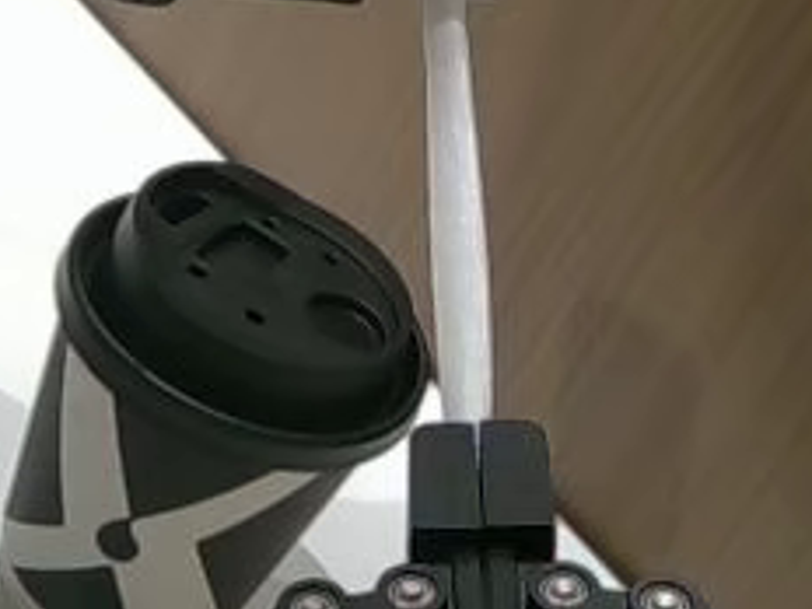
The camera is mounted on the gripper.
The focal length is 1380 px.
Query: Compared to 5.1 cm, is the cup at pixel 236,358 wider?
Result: yes
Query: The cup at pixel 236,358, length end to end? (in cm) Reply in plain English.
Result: That's around 11.9 cm.
